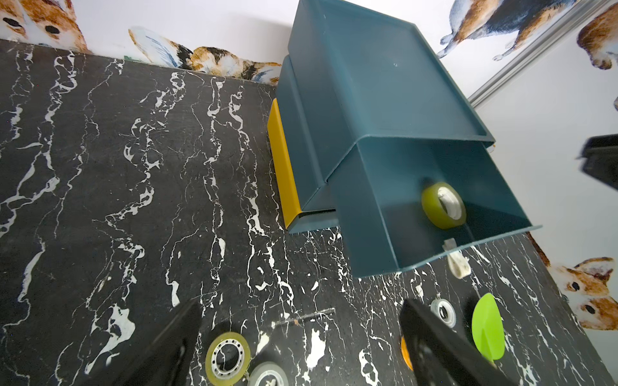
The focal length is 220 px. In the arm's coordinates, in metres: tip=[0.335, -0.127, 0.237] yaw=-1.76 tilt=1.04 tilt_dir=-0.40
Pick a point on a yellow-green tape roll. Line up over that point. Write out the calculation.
Yellow-green tape roll: pixel (441, 200)
Going straight down, the gripper lands at: (241, 320)
Error right in the picture ~ 0.205 m
Error up in the picture ~ 0.120 m
Picture right, in the arm's axes = (cos(yaw), sin(yaw)) = (cos(-1.76), sin(-1.76)) = (-0.188, -0.982)
Picture up, in the arm's axes = (-sin(yaw), cos(yaw)) = (0.982, -0.188)
Move = error right * picture right + error up * picture up = 0.205 * (-0.188, -0.982) + 0.120 * (0.982, -0.188) = (0.079, -0.224) m
Target = tip + move = (0.335, -0.127) + (0.079, -0.224) = (0.414, -0.351) m
Length of the move = sqrt(0.079**2 + (-0.224)**2) = 0.238 m
Lined up before the move (within 0.02 m)? 0.238 >= 0.02, so no
